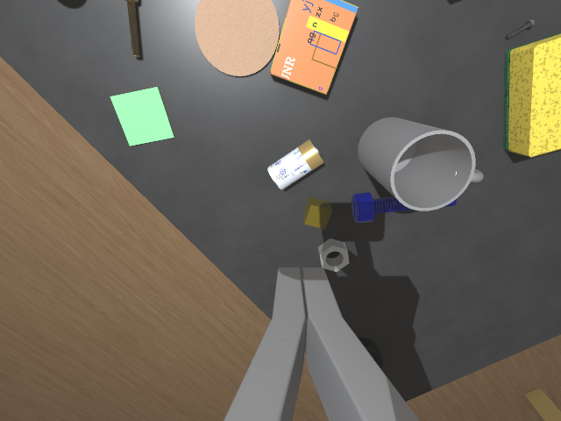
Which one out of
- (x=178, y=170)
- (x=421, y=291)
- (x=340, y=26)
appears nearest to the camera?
(x=340, y=26)

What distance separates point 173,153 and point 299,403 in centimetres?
171.9

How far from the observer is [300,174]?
1.077 feet

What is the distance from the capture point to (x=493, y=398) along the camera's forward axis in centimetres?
157.6

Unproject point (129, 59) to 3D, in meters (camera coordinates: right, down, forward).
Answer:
(-0.166, -0.166, 0.307)

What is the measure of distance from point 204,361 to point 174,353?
159 mm

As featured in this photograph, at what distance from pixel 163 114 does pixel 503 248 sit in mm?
497

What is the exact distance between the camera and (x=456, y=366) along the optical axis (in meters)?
0.504

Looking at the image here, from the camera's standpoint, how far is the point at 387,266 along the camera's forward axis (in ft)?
1.368

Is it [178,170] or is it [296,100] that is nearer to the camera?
[296,100]

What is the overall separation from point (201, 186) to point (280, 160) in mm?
114

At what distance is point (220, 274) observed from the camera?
1.231 m

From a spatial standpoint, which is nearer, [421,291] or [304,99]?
[304,99]

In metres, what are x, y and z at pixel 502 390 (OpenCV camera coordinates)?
(1.233, 0.999, 1.549)

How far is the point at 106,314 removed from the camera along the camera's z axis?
132.3 cm

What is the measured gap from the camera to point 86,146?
100.6cm

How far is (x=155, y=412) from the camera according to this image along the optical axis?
5.317 feet
